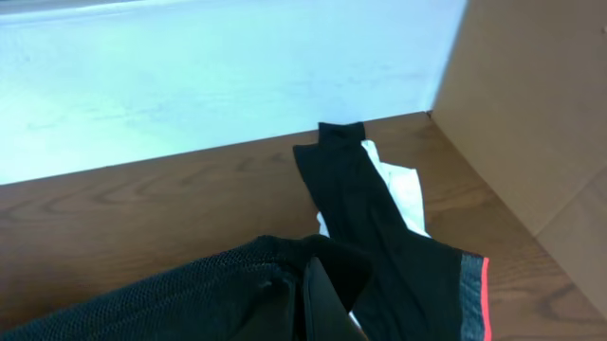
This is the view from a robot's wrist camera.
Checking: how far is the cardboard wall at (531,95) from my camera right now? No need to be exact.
approx. 56 centimetres
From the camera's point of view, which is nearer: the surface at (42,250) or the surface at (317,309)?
the surface at (317,309)
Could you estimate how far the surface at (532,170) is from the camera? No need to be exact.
approx. 59 centimetres
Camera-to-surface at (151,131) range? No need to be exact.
approx. 73 centimetres
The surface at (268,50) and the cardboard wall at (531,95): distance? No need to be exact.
approx. 52 centimetres
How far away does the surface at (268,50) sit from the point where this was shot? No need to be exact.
approx. 66 centimetres
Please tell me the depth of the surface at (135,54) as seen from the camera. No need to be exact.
approx. 60 centimetres
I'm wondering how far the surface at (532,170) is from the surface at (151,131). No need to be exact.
approx. 82 centimetres
